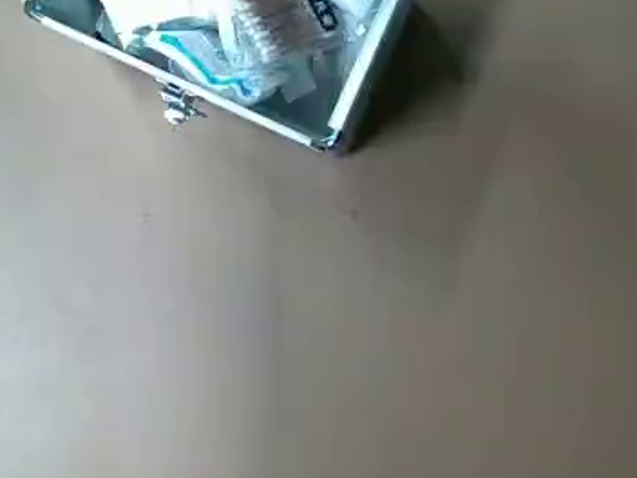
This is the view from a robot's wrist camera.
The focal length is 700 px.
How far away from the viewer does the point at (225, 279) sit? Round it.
approx. 66 cm
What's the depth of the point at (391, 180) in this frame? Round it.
approx. 63 cm
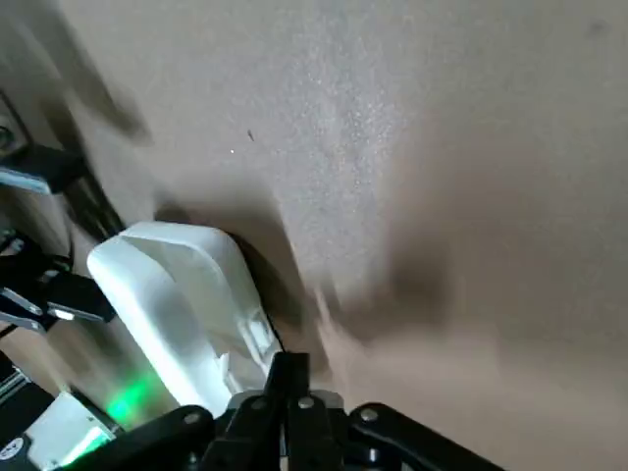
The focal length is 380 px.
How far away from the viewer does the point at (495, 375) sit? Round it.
approx. 13 cm
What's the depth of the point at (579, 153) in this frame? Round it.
approx. 8 cm
